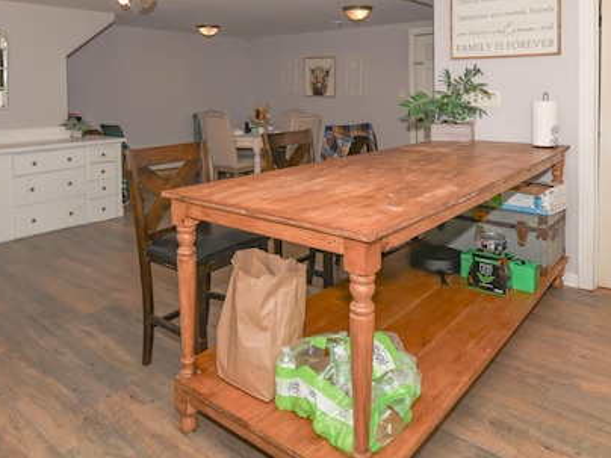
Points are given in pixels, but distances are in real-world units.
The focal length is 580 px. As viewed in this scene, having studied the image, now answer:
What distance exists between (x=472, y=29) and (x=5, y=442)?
10.6 ft

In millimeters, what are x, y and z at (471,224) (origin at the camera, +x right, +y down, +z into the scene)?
(973, -27, 3288)

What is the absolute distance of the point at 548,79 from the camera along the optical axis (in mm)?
3282

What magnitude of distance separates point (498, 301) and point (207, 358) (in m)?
1.38

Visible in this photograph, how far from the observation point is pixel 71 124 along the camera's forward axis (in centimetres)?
577

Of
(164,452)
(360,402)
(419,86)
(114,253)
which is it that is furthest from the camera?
(419,86)

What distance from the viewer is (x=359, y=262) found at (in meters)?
1.43

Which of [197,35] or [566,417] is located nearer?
[566,417]

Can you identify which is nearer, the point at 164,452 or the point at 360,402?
the point at 360,402

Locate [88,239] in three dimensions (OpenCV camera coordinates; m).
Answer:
(-1.79, 0.09, 5.05)

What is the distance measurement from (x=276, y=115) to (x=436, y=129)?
5.12 meters

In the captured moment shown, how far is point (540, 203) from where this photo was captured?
2963 mm

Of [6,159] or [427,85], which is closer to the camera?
[6,159]

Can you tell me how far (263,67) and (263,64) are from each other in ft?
0.14

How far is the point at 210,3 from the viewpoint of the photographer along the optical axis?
17.5 feet

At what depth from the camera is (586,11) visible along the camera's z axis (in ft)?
10.1

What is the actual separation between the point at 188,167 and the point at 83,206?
334 cm

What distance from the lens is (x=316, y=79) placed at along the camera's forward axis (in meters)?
7.80

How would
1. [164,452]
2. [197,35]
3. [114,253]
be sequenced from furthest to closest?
1. [197,35]
2. [114,253]
3. [164,452]

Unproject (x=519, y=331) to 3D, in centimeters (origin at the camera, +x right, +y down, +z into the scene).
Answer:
(107, 51, 276)

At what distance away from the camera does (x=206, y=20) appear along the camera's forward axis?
650 cm

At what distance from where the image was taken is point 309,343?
1935 mm

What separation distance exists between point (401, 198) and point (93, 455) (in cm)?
133
